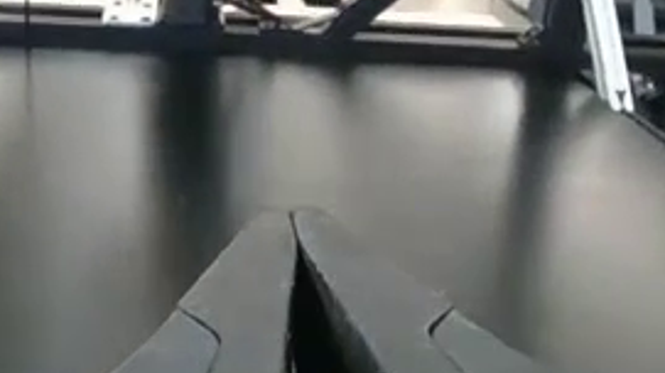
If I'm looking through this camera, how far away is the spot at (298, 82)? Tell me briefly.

Close to 26.8 inches.

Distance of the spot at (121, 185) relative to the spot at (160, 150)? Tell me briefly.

Looks like 2.2 inches.

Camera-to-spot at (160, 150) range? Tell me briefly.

The depth is 20.9 inches.

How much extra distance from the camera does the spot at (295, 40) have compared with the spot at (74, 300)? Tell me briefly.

About 14.6 inches.

